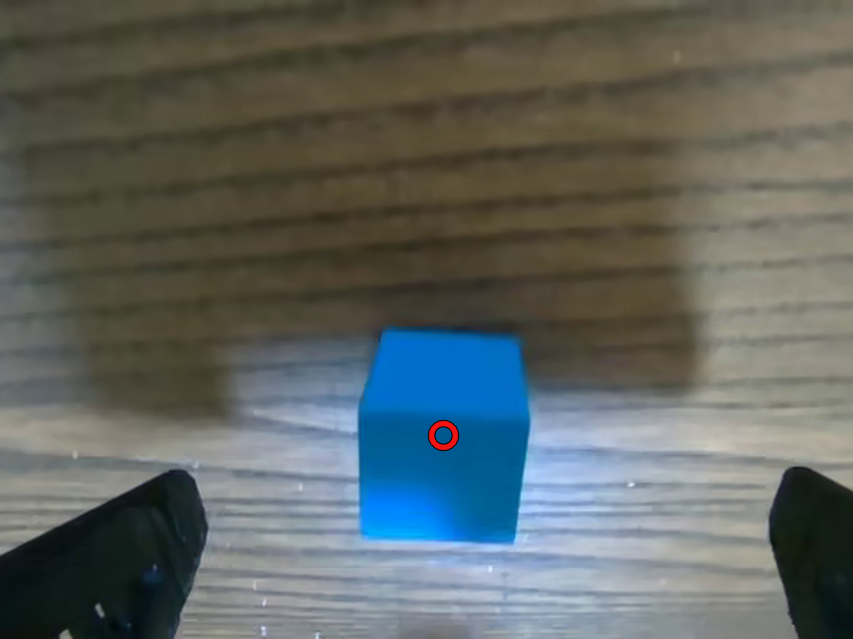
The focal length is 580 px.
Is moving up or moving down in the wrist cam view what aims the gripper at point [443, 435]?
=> Up.
